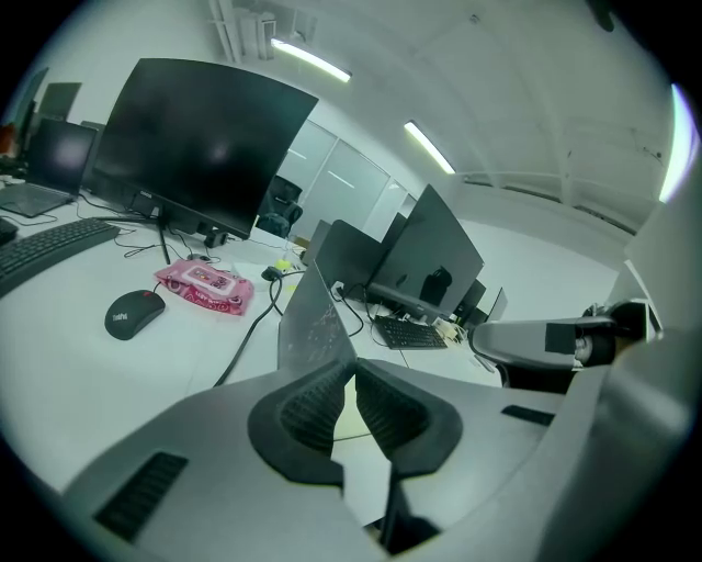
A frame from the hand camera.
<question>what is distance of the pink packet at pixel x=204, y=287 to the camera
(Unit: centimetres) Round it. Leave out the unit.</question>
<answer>25</answer>
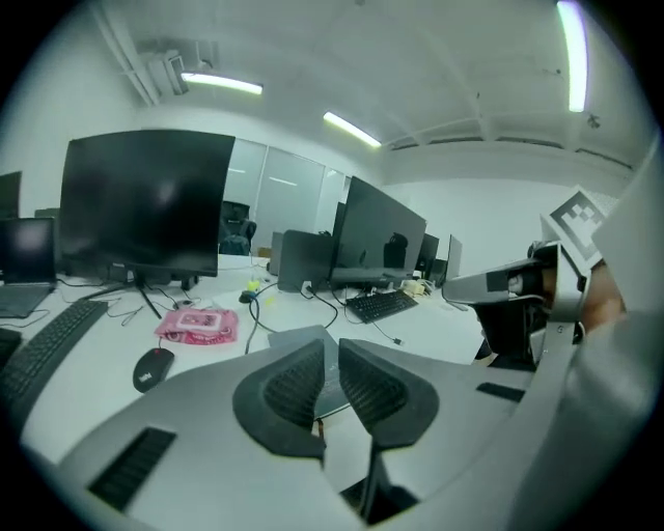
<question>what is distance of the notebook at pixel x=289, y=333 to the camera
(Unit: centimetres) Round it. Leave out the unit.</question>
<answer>35</answer>
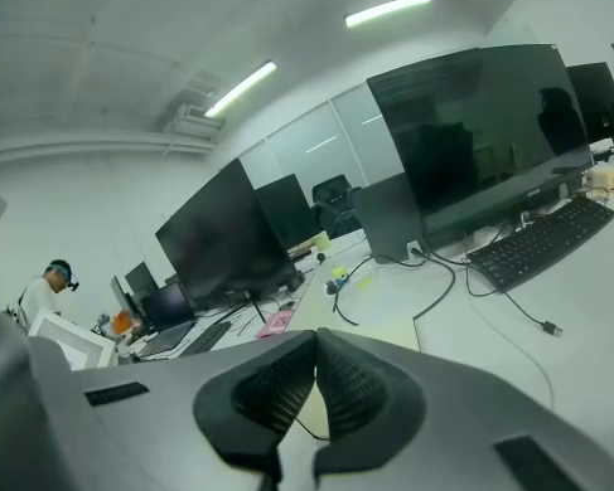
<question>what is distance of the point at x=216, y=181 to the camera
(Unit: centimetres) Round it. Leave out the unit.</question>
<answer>53</answer>
